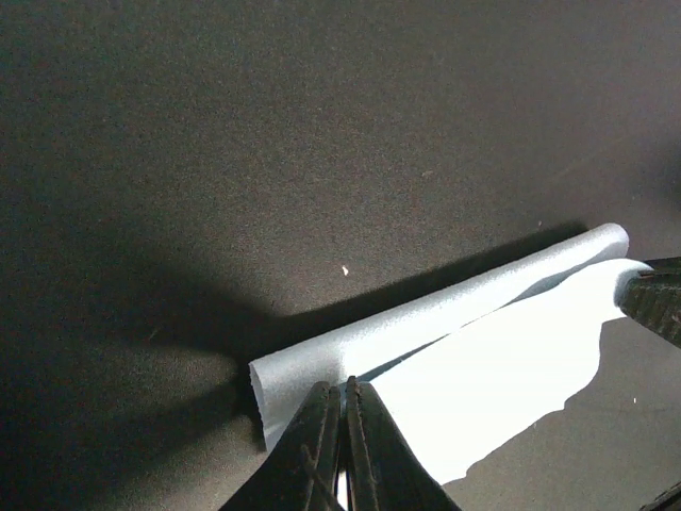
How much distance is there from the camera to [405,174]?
11.4 centimetres

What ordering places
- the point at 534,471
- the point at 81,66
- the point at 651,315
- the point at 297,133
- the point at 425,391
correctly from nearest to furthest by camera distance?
the point at 81,66 → the point at 297,133 → the point at 425,391 → the point at 651,315 → the point at 534,471

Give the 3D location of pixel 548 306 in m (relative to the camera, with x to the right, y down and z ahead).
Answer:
(0.068, 0.015, 0.136)

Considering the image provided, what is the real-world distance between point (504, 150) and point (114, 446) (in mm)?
131

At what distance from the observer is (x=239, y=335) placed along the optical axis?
0.097 meters

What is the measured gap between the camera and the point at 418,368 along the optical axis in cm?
11.6

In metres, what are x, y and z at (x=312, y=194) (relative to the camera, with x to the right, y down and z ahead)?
(-0.007, -0.016, 0.101)

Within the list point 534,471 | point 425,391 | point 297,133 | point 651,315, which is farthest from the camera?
point 534,471

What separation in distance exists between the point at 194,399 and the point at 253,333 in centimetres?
2.0

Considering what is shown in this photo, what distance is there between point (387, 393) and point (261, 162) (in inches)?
2.66

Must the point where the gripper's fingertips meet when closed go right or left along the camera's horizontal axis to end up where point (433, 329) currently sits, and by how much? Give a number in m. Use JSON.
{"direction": "right", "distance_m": 0.025}

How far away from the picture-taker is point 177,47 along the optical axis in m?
0.083

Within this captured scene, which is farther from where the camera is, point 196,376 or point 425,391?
point 425,391

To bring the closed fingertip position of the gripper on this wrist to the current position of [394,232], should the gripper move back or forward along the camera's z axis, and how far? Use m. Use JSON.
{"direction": "forward", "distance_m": 0.019}

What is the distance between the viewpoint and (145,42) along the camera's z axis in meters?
0.080

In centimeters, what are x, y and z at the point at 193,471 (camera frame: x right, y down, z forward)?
(-3.4, 4.9, 9.6)

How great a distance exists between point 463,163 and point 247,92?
6.6 centimetres

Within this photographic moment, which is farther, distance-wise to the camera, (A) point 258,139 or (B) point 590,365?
(B) point 590,365

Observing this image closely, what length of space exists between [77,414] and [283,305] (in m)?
0.048

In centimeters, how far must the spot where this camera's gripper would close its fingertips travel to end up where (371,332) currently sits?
2.0

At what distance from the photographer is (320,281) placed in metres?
0.106

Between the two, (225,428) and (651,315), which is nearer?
(225,428)

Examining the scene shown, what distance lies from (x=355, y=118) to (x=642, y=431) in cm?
21.3

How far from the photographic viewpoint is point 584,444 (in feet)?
0.589

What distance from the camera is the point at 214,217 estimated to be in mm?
91

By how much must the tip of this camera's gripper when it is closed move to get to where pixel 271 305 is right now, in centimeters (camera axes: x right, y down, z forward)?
(-1.7, -2.2, 0.4)

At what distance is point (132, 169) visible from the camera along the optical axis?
8.2 cm
